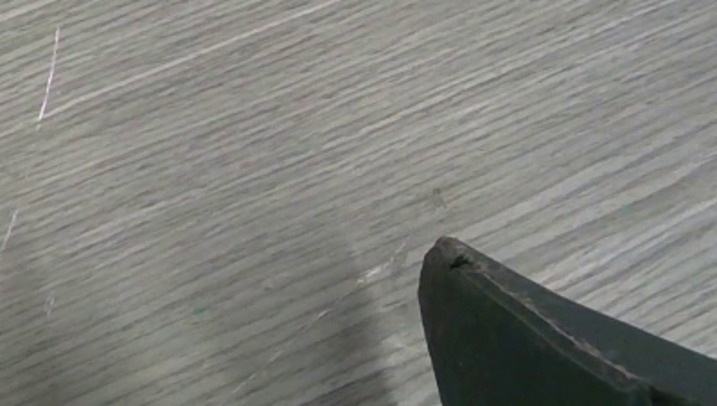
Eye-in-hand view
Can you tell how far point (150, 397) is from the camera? approx. 17.1 cm
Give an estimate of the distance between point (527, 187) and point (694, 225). approx. 4.0 cm
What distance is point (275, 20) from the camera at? approx. 20.8 cm
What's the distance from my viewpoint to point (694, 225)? approx. 20.8 cm
